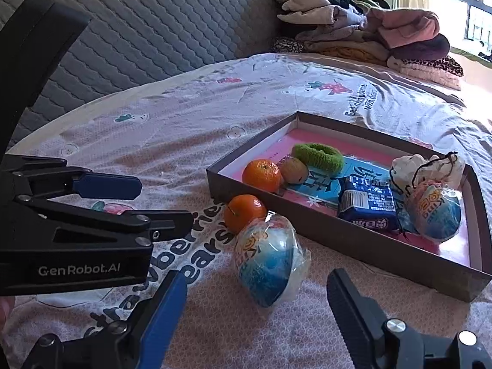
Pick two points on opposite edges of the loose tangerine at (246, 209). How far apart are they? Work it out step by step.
True span ≈ 3.9 cm
Edge pixels: (224, 221), (261, 202)
Span in the image = √((261 - 224)² + (221 - 202)²) = 42 px
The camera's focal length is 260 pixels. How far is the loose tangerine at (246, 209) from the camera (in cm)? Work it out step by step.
Distance from the camera = focal length · true span / span in the image = 260 · 3.9 / 42 = 24.1 cm
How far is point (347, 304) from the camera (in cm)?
9.2
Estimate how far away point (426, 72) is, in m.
0.896
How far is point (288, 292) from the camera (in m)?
0.155
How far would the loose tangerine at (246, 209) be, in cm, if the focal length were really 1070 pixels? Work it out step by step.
Distance from the camera = focal length · true span / span in the image = 1070 · 3.9 / 42 = 99.4 cm
